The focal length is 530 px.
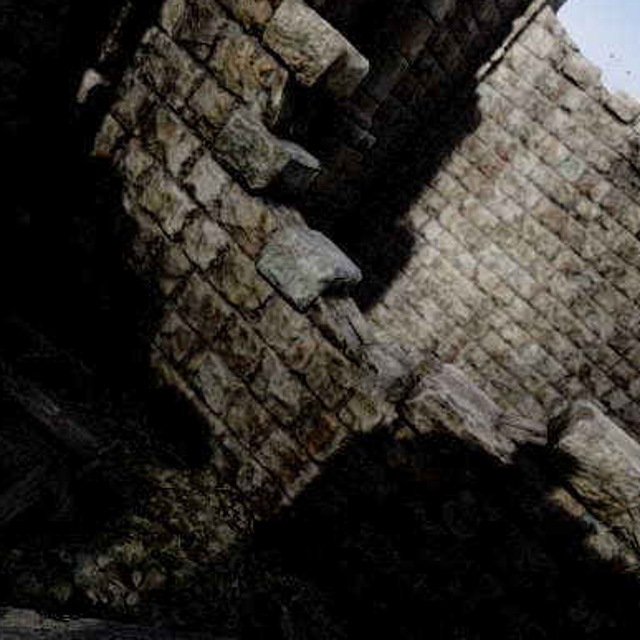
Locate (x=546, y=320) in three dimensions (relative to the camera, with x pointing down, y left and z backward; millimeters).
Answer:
(67, -5150, -12651)

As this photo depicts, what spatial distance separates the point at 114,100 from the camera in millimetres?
5461

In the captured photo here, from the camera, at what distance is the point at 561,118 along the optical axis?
1240 centimetres

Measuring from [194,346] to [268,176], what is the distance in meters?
1.79

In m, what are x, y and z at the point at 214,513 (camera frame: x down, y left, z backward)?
(1.85, 1.01, -4.80)

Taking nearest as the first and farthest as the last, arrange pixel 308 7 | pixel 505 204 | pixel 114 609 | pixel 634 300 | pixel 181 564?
pixel 114 609 < pixel 181 564 < pixel 308 7 < pixel 634 300 < pixel 505 204

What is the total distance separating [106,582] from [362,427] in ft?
7.89

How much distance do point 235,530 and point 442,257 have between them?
10036mm

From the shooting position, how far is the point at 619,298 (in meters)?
12.1

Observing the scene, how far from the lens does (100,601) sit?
3.41 metres

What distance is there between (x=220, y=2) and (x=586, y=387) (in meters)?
11.1

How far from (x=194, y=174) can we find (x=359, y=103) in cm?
474

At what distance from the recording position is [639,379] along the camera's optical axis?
39.6 feet

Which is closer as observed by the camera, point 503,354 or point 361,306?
point 503,354

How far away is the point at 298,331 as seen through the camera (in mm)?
4829

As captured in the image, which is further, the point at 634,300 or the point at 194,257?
the point at 634,300

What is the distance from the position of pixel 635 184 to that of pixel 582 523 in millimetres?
10043

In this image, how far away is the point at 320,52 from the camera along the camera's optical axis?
4611mm

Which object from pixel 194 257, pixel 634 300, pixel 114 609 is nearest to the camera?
pixel 114 609

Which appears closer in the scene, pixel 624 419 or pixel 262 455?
pixel 262 455

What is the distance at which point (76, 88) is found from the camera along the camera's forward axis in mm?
5225

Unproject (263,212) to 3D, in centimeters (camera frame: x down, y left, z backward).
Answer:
(-95, 53, -489)

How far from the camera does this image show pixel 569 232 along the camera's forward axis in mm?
12402
